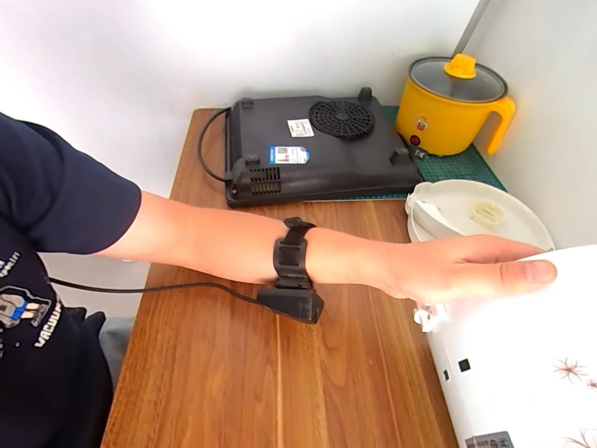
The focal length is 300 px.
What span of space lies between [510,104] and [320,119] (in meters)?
0.330

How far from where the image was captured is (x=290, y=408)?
1.048 ft

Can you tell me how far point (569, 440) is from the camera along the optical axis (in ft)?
0.552

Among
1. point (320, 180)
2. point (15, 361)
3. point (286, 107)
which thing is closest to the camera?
point (15, 361)

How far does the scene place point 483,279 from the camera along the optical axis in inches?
8.76

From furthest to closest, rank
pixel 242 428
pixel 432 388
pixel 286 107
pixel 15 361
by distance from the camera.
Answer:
1. pixel 286 107
2. pixel 432 388
3. pixel 242 428
4. pixel 15 361

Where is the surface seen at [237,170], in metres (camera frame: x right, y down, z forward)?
(-0.101, -0.089, 0.492)

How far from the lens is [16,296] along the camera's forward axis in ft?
0.750

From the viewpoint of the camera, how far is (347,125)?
1.854ft

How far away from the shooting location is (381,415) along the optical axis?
319mm

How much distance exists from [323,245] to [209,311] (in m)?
0.181

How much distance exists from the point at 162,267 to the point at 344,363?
0.271m

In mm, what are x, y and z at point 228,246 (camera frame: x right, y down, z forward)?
(-81, 26, 344)

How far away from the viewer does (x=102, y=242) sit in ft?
1.526

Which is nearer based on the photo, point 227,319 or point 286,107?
point 227,319

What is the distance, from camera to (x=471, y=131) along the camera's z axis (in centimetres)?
54.2

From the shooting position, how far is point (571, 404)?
0.174m

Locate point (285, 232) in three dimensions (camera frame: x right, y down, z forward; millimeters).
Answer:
(-14, 9, 328)

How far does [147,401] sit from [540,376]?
35.1cm

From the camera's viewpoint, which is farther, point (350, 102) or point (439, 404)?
point (350, 102)

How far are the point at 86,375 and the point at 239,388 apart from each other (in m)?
0.171

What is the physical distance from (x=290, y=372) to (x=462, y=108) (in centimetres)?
49.7
